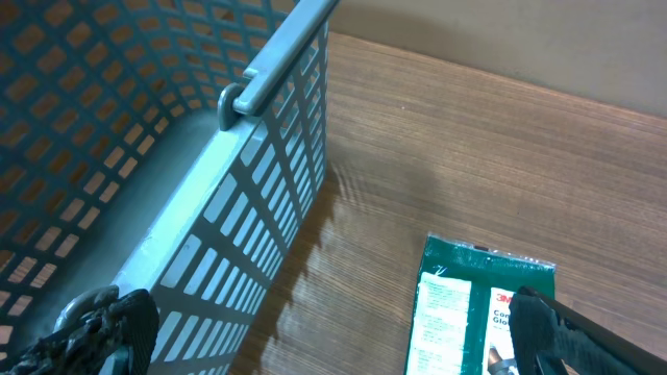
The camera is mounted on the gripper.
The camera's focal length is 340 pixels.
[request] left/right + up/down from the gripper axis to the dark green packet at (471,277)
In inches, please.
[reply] 5.9 right; 6.9 down
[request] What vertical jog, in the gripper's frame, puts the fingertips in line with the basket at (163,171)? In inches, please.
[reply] 4.0 down
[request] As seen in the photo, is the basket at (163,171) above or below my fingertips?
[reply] above
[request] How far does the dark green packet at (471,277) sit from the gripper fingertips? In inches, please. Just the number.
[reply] 12.4
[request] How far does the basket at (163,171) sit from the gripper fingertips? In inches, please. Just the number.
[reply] 16.5
